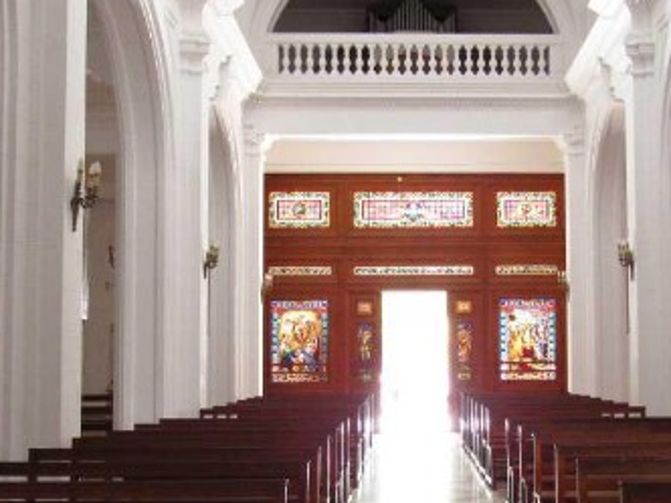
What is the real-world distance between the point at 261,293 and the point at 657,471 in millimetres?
12828

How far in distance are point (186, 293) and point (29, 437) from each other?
15.6 ft

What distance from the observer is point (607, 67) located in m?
13.2

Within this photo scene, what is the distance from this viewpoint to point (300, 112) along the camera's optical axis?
1612cm

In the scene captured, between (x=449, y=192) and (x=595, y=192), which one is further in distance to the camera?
(x=449, y=192)

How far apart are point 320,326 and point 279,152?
2.82 m

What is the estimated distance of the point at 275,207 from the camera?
18404 mm

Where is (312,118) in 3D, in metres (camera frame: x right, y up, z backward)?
(-0.31, 1.86, -16.12)

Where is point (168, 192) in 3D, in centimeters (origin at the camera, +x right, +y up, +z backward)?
(-149, 52, -1048)

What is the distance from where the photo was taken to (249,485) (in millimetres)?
4026

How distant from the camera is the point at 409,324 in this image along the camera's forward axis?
26847 millimetres

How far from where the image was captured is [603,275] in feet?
49.0

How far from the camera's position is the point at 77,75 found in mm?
7062

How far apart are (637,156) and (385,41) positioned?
6006mm

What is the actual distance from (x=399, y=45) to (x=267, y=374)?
5528 millimetres

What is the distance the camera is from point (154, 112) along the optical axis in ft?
33.7

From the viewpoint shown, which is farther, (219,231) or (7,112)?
(219,231)

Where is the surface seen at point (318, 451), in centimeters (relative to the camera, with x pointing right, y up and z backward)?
(-9, -103, -587)

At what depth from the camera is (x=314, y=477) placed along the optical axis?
18.9ft

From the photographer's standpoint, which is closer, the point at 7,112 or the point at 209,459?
the point at 209,459

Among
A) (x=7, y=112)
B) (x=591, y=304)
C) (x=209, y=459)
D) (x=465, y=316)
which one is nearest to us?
(x=209, y=459)

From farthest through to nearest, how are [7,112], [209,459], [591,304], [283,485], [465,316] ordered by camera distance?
[465,316] → [591,304] → [7,112] → [209,459] → [283,485]

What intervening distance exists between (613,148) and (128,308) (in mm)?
7561
